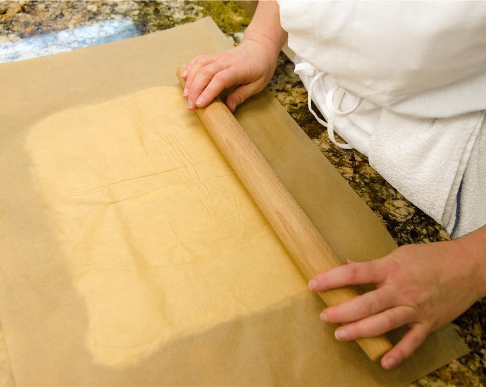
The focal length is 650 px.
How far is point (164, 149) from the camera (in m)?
0.84
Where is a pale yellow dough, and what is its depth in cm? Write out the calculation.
Pixel: (154, 223)
Endpoints: (72, 110), (222, 320)
Span in the image = √((222 - 72)² + (320 - 110)²) = 258 px
Physical span ≈ 30.1 cm
Depth = focal length × physical span / span in the image = 650 × 30.1 / 258 = 75.8 cm
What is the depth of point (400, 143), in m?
0.79
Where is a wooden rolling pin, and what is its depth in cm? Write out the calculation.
Pixel: (278, 207)
Endpoints: (181, 68), (380, 355)
Span in the image = √((380 - 181)² + (355 - 68)²) = 349 px
Physical span ≈ 40.2 cm
Depth = focal length × physical span / span in the image = 650 × 40.2 / 349 = 74.9 cm
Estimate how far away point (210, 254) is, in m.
0.74
